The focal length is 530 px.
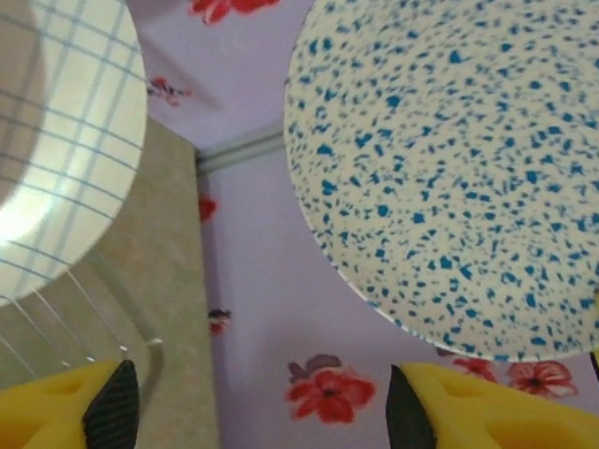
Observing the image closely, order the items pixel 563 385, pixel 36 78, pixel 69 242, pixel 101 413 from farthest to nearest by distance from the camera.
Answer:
pixel 563 385
pixel 69 242
pixel 36 78
pixel 101 413

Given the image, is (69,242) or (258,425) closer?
(69,242)

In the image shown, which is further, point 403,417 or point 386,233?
point 386,233

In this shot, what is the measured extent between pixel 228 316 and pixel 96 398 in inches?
27.75

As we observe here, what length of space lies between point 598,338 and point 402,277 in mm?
109

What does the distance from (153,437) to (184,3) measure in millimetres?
450

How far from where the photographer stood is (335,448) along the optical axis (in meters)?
0.675

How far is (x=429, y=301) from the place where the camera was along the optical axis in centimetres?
28.9

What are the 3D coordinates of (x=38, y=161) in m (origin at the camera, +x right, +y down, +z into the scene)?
(-0.141, -0.033, 0.271)

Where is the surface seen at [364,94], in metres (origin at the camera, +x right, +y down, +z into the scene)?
(0.035, -0.070, 0.286)

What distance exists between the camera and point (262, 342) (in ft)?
2.431

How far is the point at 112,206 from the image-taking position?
0.945 feet

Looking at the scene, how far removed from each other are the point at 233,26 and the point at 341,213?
0.355 m

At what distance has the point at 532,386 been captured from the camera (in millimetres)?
615

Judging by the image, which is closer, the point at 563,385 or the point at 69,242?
the point at 69,242

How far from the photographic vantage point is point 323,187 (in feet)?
0.914

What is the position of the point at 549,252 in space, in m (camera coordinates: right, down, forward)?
(0.137, 0.015, 0.303)

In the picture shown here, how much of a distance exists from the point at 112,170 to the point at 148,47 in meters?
0.331

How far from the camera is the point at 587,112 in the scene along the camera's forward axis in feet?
0.998

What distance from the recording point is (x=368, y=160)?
0.288 m

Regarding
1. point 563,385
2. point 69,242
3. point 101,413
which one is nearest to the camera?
point 101,413

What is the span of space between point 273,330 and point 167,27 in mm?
420

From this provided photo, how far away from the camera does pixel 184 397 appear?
2.049ft
